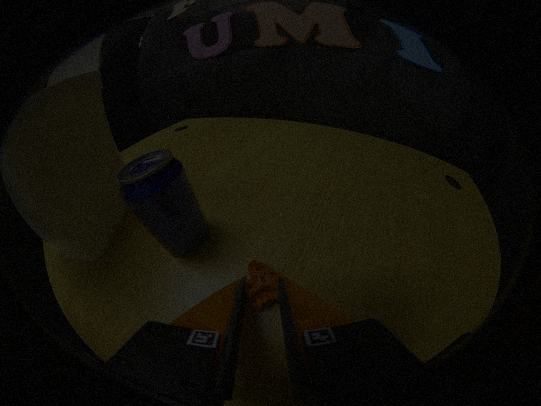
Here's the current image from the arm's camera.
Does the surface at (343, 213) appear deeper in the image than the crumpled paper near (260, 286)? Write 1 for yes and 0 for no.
1
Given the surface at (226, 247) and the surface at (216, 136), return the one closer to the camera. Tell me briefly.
The surface at (226, 247), I think.
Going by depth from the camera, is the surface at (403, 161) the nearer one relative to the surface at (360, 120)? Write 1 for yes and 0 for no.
1
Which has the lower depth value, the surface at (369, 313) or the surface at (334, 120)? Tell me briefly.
The surface at (369, 313), by the look of it.
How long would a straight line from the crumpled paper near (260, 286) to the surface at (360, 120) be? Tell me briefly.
Roughly 24.0 in.
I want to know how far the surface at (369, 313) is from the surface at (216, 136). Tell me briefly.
It's about 21.5 in.
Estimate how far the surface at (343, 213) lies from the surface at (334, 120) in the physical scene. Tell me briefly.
About 18.7 in, straight-line.
